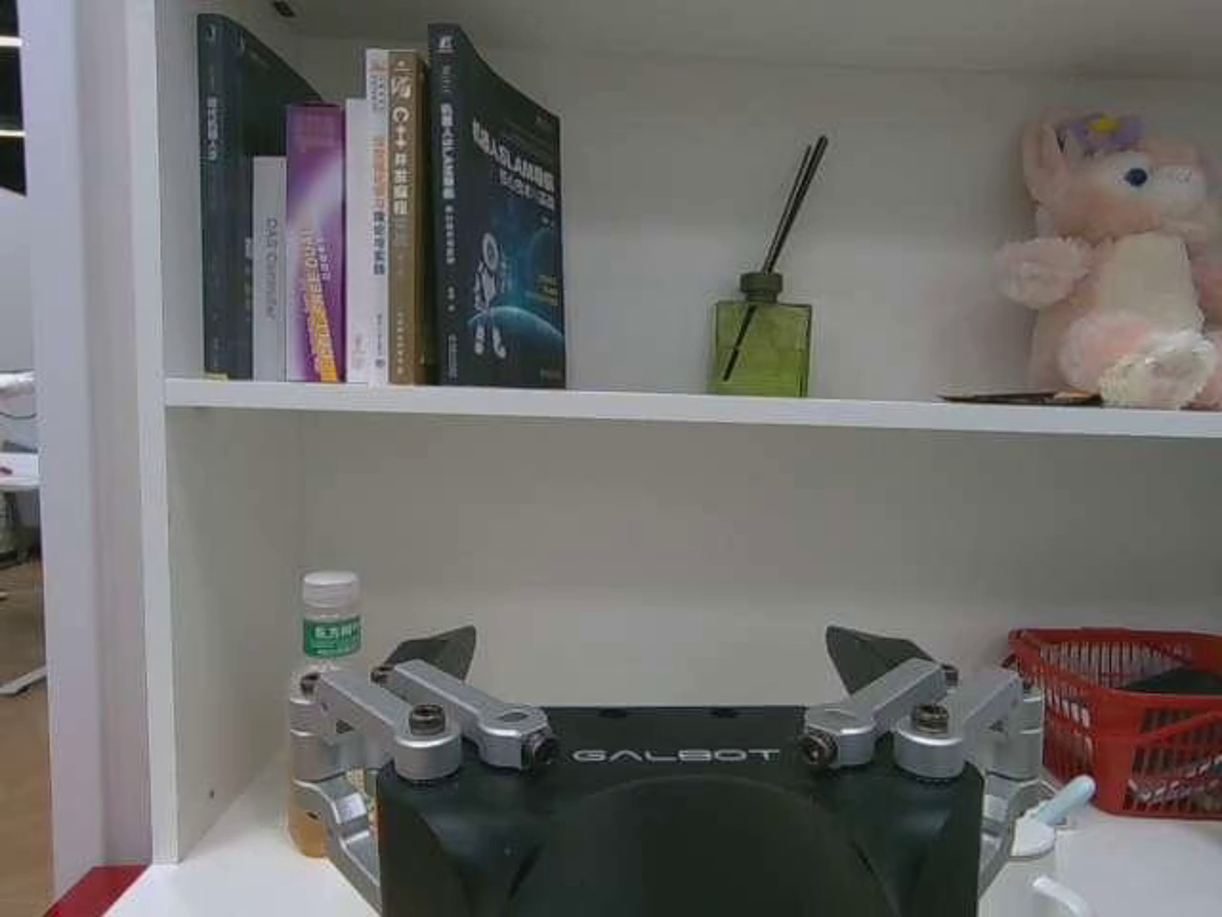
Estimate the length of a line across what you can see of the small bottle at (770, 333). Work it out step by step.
Actual span ≈ 9.0 cm
Edges: (715, 331), (810, 336)
Span in pixels = sqrt((810 - 715)^2 + (336 - 331)^2) = 95 px
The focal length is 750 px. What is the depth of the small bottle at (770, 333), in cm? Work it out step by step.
Distance from the camera = focal length * actual span / span in pixels = 750 * 9.0 / 95 = 71.1 cm
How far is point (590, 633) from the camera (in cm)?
77.0
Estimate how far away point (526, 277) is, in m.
0.650
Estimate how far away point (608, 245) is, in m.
0.728
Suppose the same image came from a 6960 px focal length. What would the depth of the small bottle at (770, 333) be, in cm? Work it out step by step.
Distance from the camera = focal length * actual span / span in pixels = 6960 * 9.0 / 95 = 659.4 cm
